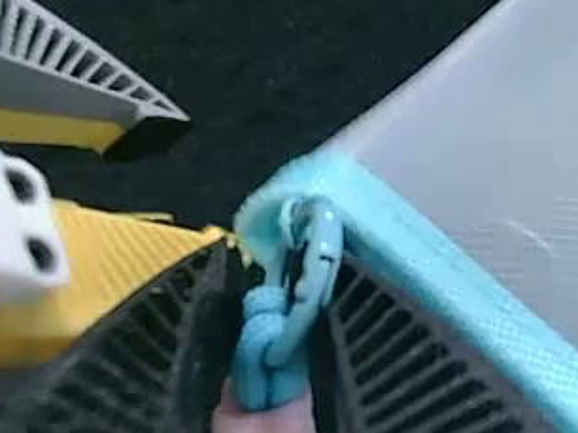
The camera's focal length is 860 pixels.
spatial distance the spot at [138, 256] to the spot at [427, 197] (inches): 3
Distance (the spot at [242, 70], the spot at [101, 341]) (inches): 7
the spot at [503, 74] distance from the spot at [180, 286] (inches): 5
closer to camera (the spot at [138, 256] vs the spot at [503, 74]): spot at [138, 256]
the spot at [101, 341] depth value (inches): 3
